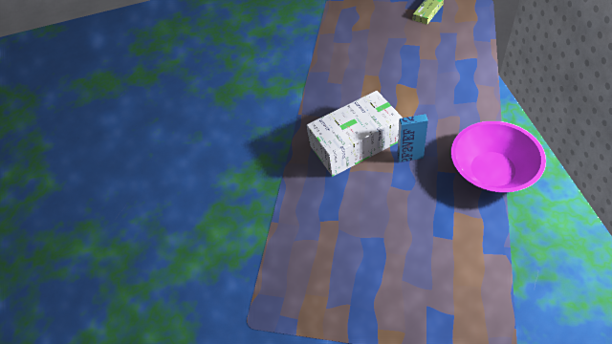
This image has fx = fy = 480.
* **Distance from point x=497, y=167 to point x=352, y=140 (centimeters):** 17.6cm
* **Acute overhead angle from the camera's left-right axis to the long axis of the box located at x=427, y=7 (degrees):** 55 deg
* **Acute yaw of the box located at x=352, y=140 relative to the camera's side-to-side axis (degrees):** 28 deg
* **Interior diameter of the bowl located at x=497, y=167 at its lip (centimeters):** 9.3cm
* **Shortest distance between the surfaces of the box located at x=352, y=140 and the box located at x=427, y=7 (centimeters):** 19.7cm
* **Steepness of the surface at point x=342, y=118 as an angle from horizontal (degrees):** 0 deg
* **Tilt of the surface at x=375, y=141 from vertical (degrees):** 0 deg
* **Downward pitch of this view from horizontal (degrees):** 54 deg
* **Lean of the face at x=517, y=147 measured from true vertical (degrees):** 40 deg
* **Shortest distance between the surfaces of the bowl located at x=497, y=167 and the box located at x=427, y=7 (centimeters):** 23.2cm
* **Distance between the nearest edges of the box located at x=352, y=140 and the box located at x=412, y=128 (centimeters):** 1.7cm
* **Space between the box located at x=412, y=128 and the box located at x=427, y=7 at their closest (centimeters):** 24.9cm
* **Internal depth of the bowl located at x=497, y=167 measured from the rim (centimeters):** 2.7cm
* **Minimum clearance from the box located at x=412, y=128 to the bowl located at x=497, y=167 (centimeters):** 3.1cm
